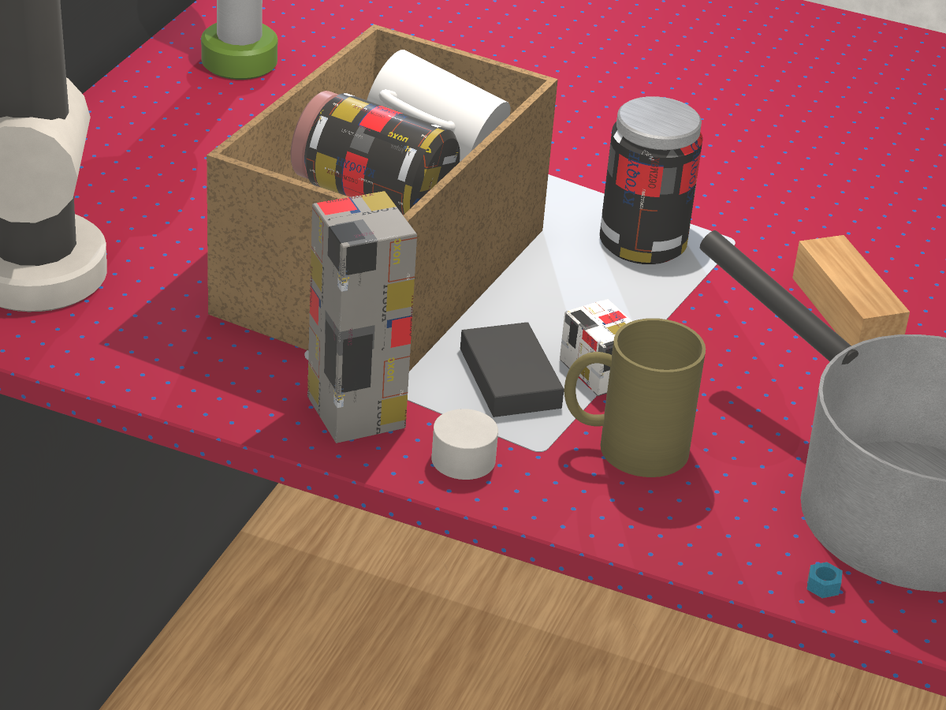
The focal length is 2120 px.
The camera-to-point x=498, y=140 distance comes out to 1.9 meters.
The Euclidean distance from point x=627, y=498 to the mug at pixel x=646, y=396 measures 0.1 meters.
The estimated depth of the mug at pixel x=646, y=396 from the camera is 1.8 meters.
